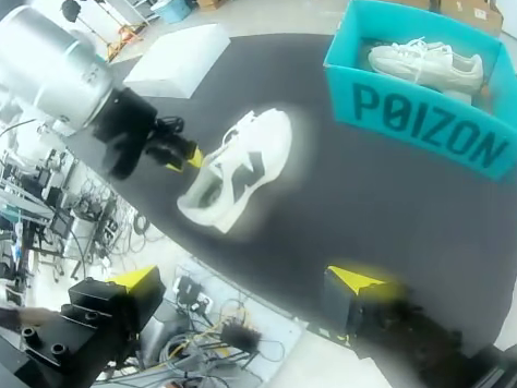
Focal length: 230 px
**Question:** If the image were rotated by four quarter turns, would the shoebox sit on the left or right? Return JSON.
**Answer:** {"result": "right"}

**Question:** Turn this picture upside down. Is the shoebox then on the left or right of the shoe? Return JSON.
**Answer:** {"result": "left"}

